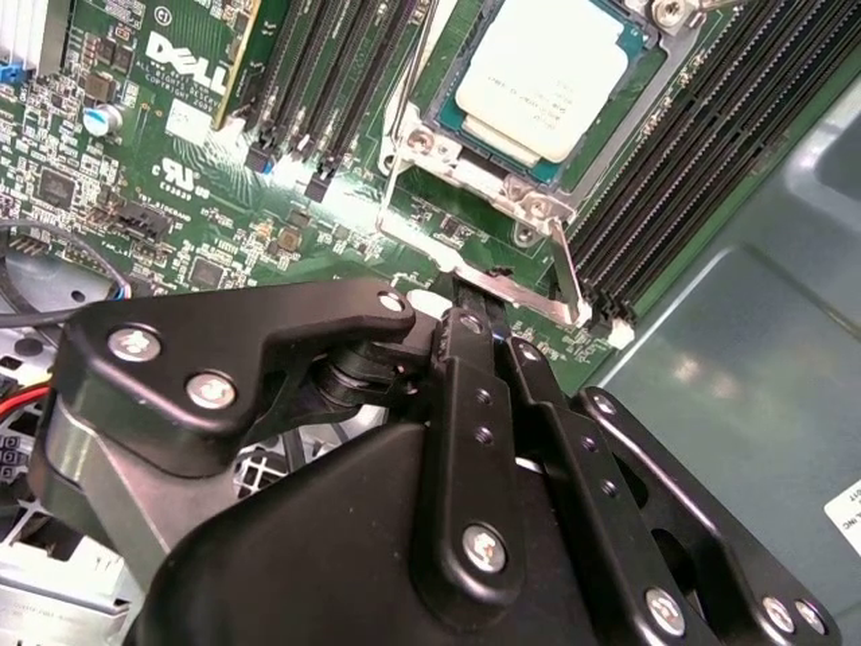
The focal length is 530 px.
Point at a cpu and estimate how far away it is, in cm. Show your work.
Pixel: (548, 72)
Opposite edges: (485, 32), (603, 104)
Apparent size = sqrt((603 - 485)^2 + (104 - 32)^2) = 138 px
True size ≈ 4.3 cm
Distance = focal length * true size / apparent size = 530 * 4.3 / 138 = 16.5 cm
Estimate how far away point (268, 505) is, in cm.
6.2
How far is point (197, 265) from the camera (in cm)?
20.6
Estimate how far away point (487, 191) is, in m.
0.185
